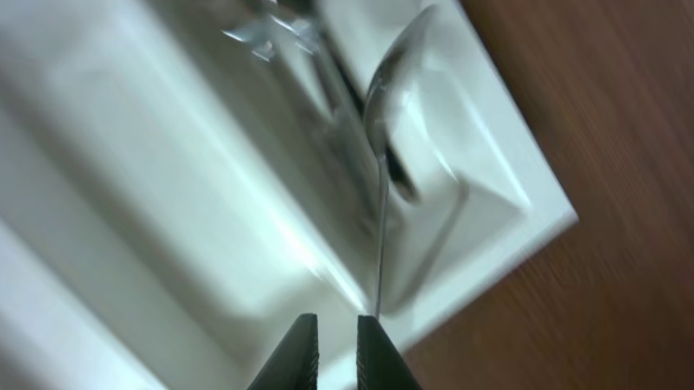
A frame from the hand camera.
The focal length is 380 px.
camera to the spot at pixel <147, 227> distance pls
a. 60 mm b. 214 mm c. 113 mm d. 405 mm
b
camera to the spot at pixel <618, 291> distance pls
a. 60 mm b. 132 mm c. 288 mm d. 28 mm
c
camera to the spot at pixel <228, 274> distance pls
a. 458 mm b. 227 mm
b
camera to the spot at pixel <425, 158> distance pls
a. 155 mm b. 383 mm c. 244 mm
c
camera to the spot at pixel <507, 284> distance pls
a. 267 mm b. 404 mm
a
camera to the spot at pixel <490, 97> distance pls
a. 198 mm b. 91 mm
a
